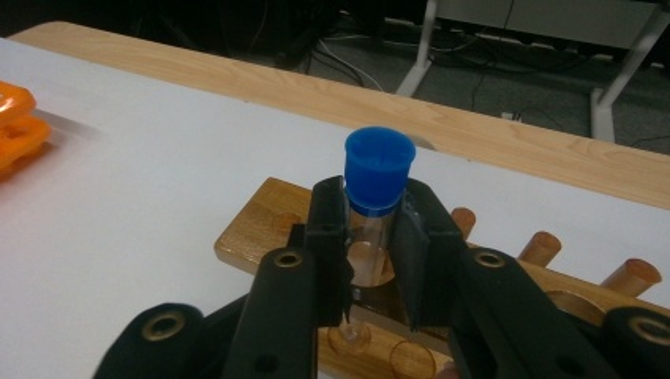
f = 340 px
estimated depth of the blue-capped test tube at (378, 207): 3.1 in
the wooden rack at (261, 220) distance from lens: 4.6 in
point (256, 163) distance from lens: 10.3 in
